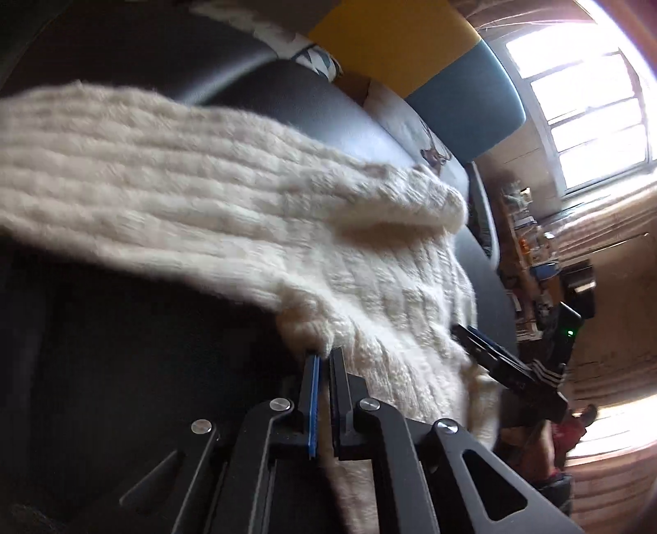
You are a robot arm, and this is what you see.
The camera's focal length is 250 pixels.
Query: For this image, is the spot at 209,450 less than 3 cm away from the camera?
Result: nope
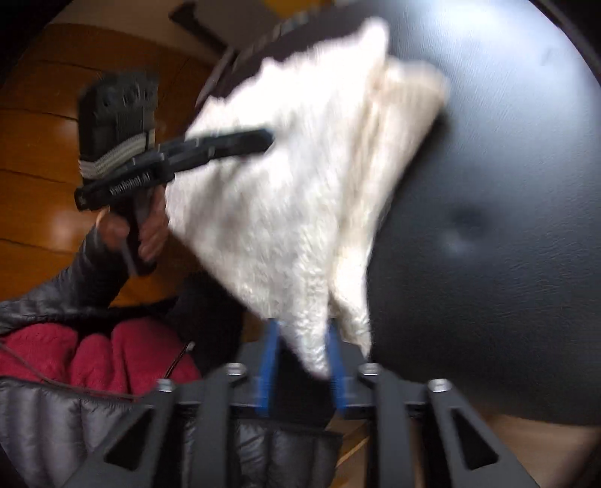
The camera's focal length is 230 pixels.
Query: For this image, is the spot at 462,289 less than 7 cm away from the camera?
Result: nope
